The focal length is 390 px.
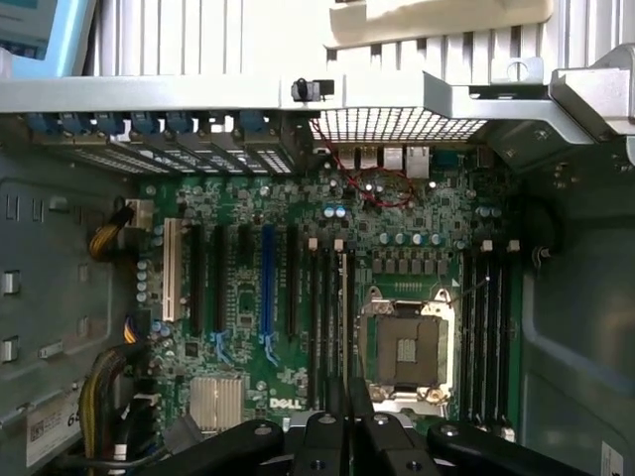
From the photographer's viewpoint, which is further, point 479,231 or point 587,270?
point 479,231

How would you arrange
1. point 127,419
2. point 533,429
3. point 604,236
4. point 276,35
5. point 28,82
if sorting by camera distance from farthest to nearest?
point 276,35 > point 127,419 > point 533,429 > point 604,236 > point 28,82

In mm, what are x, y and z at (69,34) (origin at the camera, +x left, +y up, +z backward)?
(209, 177, -328)

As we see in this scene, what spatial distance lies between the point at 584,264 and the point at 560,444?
0.397 ft

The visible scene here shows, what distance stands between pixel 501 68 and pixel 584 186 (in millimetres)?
100

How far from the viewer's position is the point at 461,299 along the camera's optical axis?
319 mm

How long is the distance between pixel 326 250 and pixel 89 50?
0.291m

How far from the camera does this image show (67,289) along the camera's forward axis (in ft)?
0.870

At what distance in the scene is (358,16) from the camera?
32.1cm

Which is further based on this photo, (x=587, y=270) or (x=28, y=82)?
(x=587, y=270)

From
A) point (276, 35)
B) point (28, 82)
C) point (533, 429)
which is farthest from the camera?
point (276, 35)

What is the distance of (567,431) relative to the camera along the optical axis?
0.247m

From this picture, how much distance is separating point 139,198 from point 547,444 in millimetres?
372

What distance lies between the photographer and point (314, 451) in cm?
9.0

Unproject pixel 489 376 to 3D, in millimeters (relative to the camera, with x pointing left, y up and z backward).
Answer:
(-140, -109, -315)

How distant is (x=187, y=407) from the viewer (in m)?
0.336

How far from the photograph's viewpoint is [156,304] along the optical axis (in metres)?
0.337

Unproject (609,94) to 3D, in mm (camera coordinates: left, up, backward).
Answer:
(-128, 65, -169)

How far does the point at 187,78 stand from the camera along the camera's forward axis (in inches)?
7.09

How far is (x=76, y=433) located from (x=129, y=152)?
8.14 inches

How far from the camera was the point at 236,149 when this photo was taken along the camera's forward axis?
0.815 ft

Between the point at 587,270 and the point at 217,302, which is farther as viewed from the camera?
the point at 217,302

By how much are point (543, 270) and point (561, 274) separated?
0.026m
